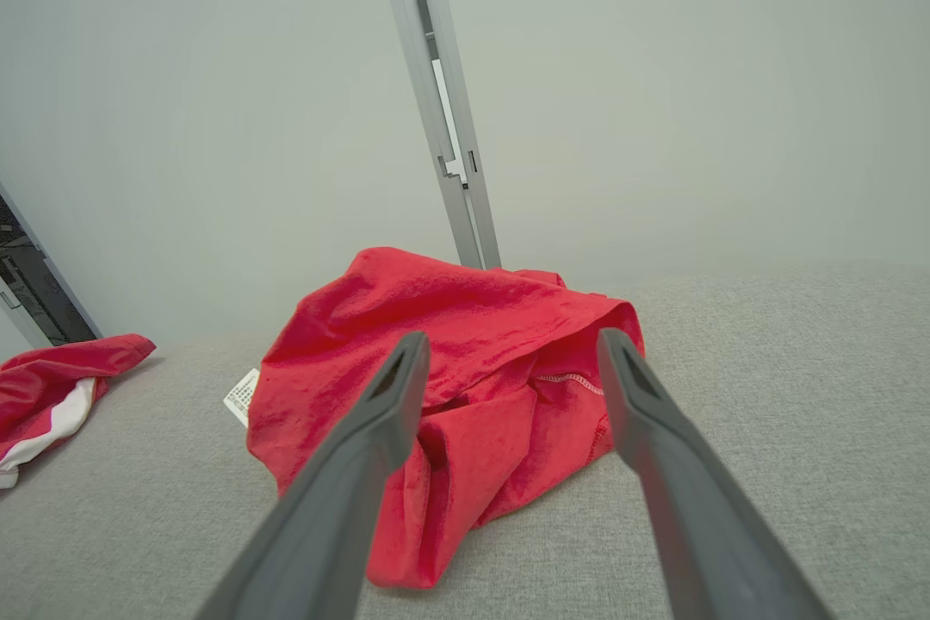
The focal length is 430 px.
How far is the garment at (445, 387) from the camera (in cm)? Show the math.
Actual size: about 17.7 cm
Endpoints: (351, 264), (532, 499)
Apparent size = sqrt((532 - 351)^2 + (499 - 264)^2) = 297 px
Distance from the camera = focal length * actual size / apparent size = 430 * 17.7 / 297 = 25.6 cm
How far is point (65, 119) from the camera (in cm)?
77.2
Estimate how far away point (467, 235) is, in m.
0.777
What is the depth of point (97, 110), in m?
0.756
